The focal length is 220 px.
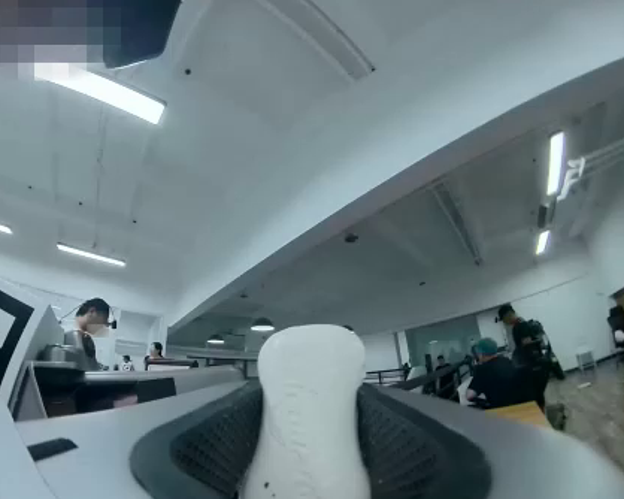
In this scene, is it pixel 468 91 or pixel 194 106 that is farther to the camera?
pixel 194 106

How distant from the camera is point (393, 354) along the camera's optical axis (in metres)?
6.440

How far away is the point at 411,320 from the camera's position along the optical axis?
636.4 cm

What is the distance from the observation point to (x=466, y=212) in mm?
3668

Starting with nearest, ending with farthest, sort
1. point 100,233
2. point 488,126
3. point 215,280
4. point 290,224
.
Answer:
point 488,126 < point 290,224 < point 215,280 < point 100,233

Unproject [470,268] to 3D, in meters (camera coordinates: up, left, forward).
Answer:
(-0.428, -4.458, 5.586)

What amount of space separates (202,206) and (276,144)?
5.539 feet

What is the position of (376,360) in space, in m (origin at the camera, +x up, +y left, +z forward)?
(-3.616, -2.159, 6.703)

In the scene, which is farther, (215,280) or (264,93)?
(215,280)

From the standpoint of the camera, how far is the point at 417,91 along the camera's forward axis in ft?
4.307

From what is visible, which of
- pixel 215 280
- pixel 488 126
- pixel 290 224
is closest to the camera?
pixel 488 126

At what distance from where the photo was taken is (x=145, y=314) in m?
4.003

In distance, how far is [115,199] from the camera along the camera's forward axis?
301.7cm

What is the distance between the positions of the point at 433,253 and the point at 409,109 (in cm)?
457.3

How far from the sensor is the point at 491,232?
13.781 ft

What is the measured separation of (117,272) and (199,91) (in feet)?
13.208

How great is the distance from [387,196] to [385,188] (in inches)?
2.73

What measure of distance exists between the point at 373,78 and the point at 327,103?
1.759ft

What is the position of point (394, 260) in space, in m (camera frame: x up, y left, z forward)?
(-0.250, -2.027, 5.349)

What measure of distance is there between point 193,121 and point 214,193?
1166 mm

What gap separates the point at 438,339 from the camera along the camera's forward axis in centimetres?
607.2

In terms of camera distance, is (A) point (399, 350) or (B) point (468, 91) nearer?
(B) point (468, 91)

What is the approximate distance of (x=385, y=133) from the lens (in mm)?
1406
